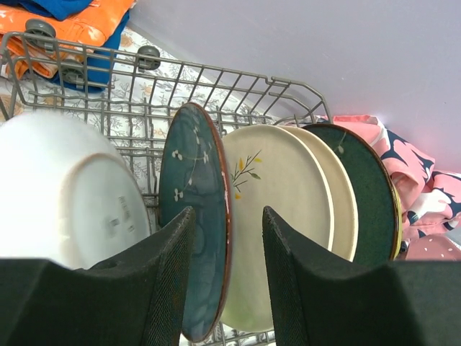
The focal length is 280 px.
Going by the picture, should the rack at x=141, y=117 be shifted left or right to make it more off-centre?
Left
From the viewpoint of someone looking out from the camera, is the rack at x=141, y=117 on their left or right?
Left
